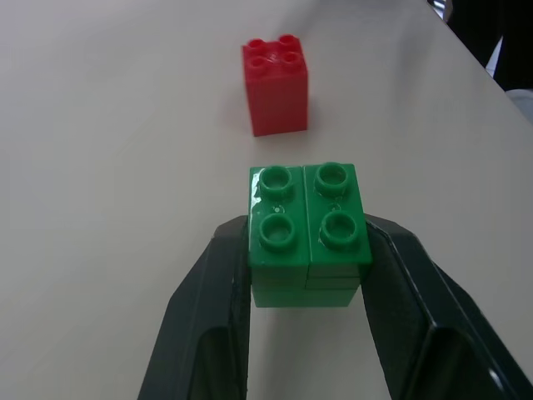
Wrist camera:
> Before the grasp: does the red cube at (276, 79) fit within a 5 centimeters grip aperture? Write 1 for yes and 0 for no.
1
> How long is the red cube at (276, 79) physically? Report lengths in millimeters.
44 millimeters end to end.
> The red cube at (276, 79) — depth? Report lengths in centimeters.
Around 15.1 centimeters.
